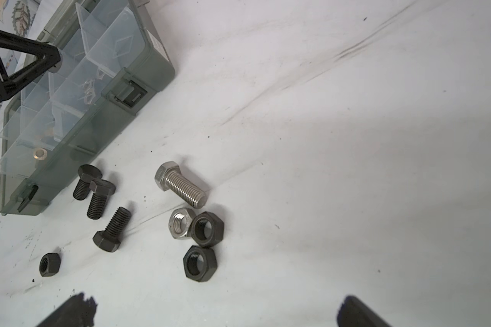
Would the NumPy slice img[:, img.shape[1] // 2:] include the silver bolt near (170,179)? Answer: no
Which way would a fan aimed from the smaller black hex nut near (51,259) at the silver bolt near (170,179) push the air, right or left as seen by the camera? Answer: right
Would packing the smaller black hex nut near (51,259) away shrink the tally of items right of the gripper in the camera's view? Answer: no
